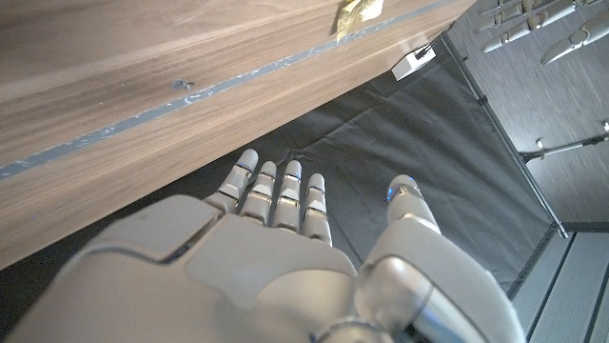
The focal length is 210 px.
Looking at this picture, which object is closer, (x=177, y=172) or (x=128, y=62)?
(x=128, y=62)

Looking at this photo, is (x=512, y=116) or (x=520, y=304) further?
(x=512, y=116)

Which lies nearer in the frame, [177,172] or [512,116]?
[177,172]

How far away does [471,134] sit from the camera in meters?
0.82

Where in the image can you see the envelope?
(357, 11)

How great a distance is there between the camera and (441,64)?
2.695 feet

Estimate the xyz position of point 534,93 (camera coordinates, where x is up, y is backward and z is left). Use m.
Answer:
(0.542, -1.457, -1.557)

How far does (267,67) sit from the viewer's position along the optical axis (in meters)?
0.28

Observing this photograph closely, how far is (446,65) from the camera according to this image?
0.82 meters

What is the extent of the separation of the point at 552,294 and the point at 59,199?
135.0 cm

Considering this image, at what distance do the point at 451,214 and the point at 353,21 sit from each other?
66.9 centimetres

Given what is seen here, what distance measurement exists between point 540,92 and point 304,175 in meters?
1.88

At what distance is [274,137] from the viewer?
575 millimetres

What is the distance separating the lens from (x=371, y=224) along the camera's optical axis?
2.007 ft

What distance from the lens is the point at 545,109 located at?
1449 mm

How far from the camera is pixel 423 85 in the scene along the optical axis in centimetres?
80.0

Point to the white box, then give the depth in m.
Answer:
[413,62], 0.683 m

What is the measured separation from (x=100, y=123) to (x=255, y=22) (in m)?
0.17

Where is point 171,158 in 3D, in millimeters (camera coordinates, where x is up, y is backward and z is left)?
(31, -352, 227)
